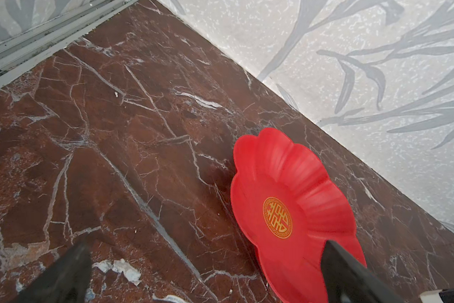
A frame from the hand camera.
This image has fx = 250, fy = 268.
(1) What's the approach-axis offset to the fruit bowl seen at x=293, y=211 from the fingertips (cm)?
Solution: The fruit bowl seen at x=293, y=211: 24.2 centimeters.
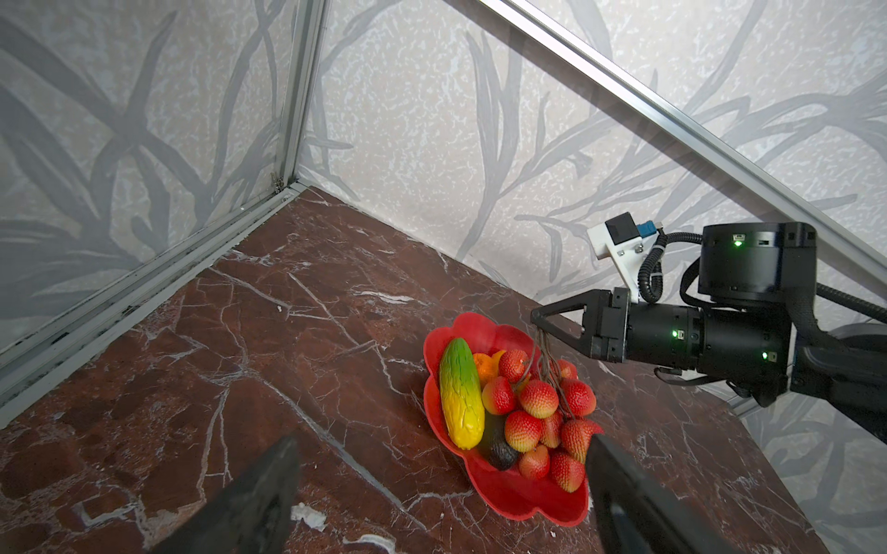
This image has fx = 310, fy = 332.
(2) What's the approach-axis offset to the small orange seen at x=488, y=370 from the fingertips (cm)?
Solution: The small orange seen at x=488, y=370: 25.6 centimeters.
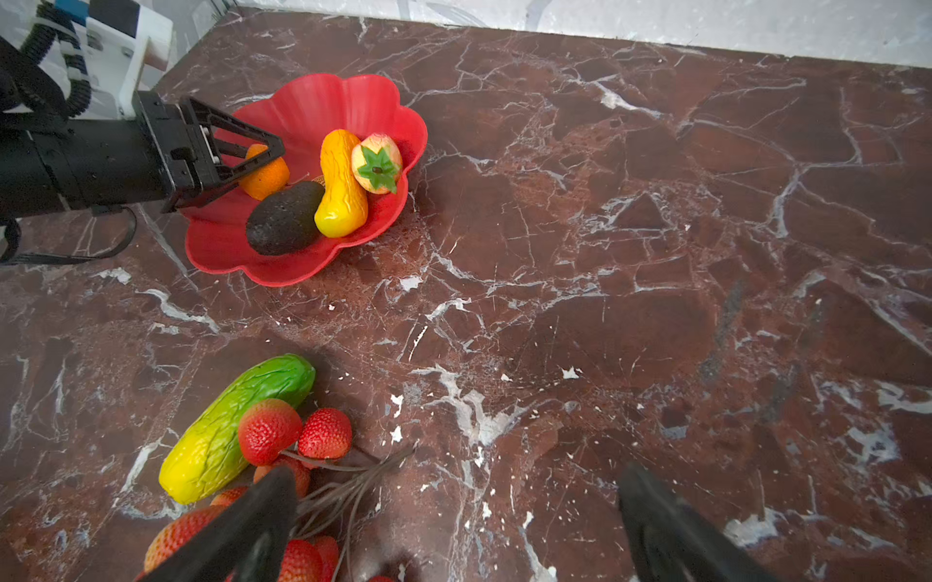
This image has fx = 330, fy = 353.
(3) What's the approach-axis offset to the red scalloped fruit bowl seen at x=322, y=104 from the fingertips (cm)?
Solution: The red scalloped fruit bowl seen at x=322, y=104: 37.4 centimeters.
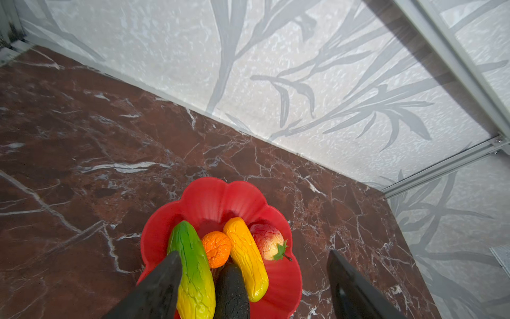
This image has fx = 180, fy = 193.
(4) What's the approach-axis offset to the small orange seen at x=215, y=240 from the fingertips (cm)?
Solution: The small orange seen at x=215, y=240: 13.2 centimeters.
